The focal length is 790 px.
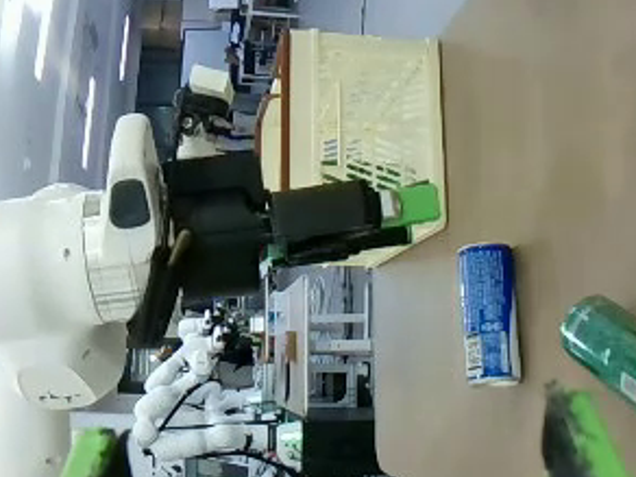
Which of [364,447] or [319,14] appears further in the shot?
[319,14]

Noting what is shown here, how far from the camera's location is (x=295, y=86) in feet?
3.091

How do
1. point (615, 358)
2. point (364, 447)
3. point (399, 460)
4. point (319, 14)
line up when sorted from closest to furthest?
point (615, 358) < point (399, 460) < point (364, 447) < point (319, 14)

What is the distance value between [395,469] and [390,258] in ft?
1.079

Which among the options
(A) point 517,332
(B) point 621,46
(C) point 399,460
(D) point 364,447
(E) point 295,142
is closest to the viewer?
(B) point 621,46

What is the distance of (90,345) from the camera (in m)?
0.505

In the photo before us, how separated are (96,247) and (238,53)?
14.681ft

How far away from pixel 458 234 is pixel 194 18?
4.229m

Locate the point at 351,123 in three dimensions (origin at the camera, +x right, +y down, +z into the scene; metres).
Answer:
(0.041, -0.141, 0.947)

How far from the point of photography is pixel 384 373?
1.245 m

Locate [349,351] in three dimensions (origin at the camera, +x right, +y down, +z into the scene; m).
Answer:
(0.146, 0.531, 3.629)

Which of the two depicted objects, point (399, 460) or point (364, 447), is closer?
point (399, 460)

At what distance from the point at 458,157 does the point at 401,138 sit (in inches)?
3.03

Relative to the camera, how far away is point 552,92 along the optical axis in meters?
0.677

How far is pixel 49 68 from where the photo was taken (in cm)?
448.0

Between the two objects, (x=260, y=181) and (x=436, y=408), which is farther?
(x=436, y=408)

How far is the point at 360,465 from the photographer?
2729 mm

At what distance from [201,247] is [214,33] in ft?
14.868

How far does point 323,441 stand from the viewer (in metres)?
2.653

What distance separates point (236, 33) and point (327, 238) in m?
4.531

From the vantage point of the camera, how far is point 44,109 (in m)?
4.457

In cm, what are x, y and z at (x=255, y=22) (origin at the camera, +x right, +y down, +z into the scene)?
(-39.5, -134.6, 475.3)

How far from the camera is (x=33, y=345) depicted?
494 millimetres
